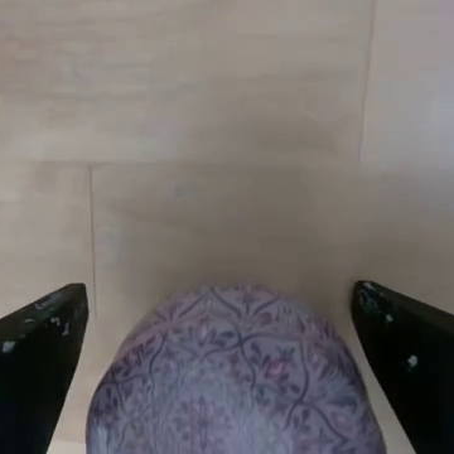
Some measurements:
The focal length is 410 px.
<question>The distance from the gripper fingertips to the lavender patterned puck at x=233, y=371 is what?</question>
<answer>roughly 3.7 centimeters</answer>
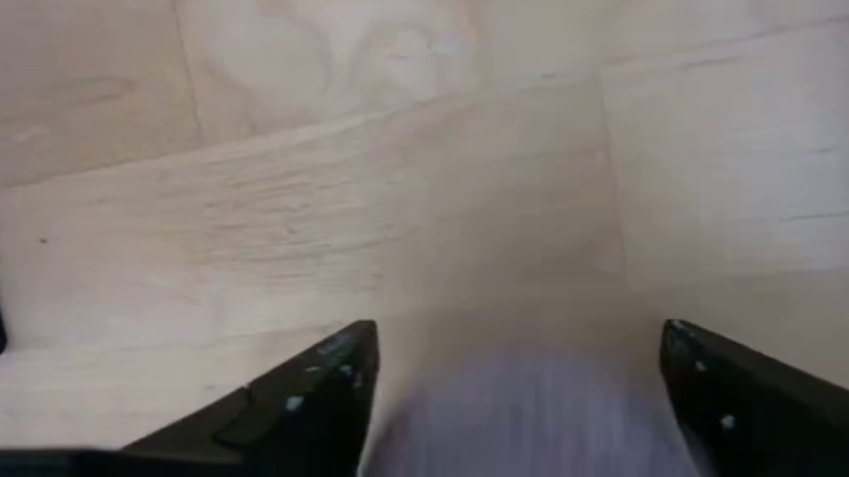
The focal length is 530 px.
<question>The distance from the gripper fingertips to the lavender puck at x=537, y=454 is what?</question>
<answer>roughly 2.7 centimeters</answer>
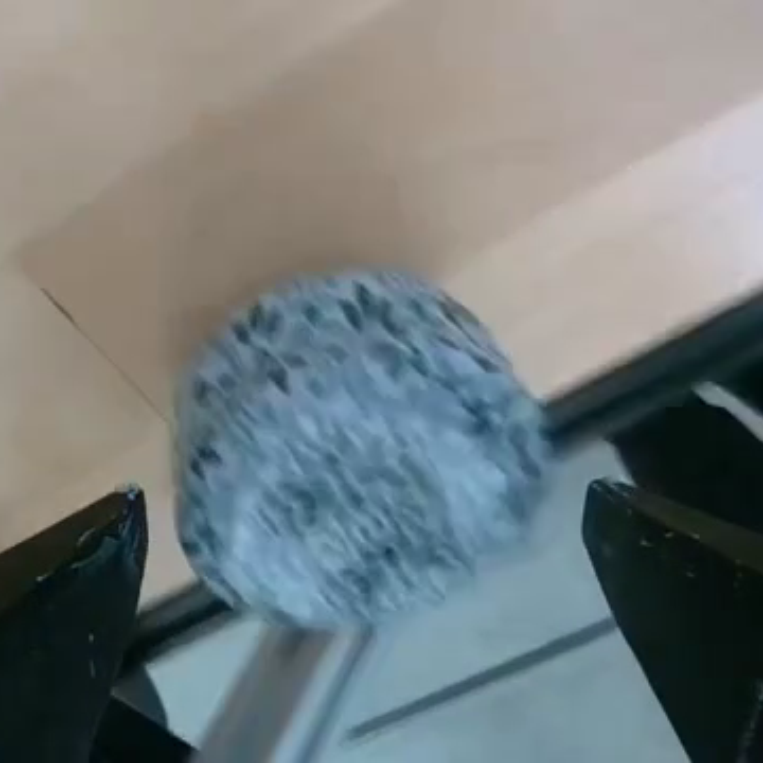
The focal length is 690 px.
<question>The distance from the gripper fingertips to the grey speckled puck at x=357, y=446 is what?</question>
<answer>roughly 1.7 centimeters</answer>
